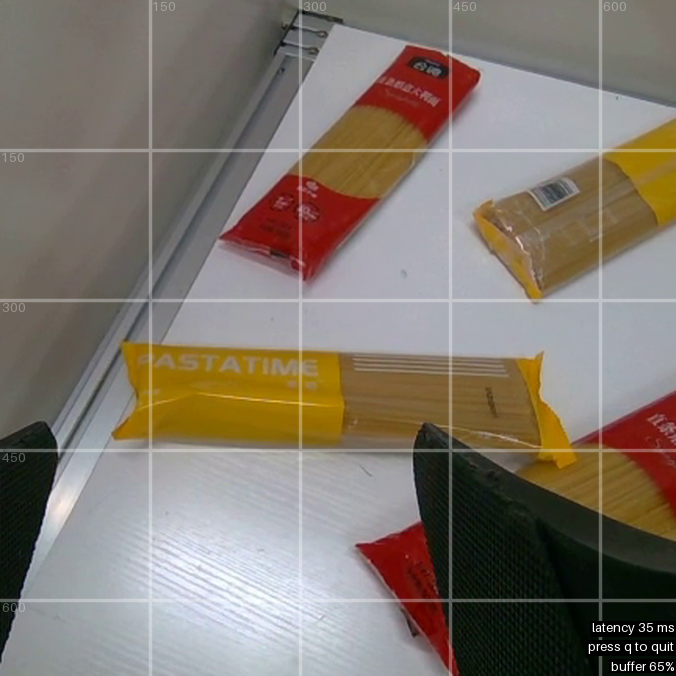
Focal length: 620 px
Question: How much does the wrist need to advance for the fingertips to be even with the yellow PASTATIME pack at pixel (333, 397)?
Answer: About 0.168 m.

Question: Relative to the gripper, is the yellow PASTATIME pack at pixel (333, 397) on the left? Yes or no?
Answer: no

